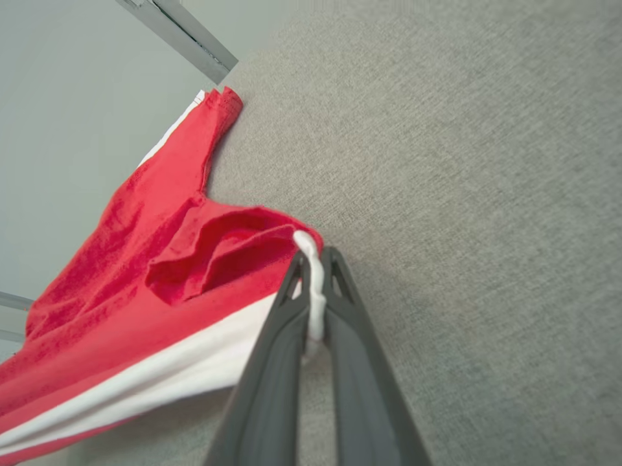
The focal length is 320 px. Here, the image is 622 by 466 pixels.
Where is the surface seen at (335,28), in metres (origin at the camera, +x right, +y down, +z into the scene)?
(0.019, -0.154, 0.238)

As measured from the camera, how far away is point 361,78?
0.631 ft

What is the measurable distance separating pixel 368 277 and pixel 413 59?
12.1 cm

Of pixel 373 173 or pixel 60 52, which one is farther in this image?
pixel 60 52

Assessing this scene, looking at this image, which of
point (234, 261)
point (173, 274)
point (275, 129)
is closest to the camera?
point (234, 261)

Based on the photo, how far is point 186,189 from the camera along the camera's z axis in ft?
0.862

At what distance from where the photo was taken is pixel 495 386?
0.104 metres

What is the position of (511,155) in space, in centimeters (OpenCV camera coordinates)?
(7.7, -3.0, 12.2)

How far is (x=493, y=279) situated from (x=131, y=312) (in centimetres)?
20.3

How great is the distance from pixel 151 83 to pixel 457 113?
701 millimetres

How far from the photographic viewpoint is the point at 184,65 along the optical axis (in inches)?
25.53

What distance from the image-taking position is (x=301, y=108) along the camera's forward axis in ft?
0.721

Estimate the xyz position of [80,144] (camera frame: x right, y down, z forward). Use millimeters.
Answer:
(-523, -203, 711)

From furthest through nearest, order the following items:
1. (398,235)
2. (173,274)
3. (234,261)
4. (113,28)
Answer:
(113,28) → (173,274) → (234,261) → (398,235)

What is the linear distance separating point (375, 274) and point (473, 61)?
10.9 cm

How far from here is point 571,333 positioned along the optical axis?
9.6cm

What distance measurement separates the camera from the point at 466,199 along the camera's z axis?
12.7 cm

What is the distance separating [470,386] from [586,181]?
7.9 cm

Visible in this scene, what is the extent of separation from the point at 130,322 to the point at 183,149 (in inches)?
6.81

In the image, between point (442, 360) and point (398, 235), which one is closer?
point (442, 360)

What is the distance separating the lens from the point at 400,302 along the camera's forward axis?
0.130 meters

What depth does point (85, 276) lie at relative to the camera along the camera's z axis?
0.296m

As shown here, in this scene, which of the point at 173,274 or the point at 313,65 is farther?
the point at 313,65
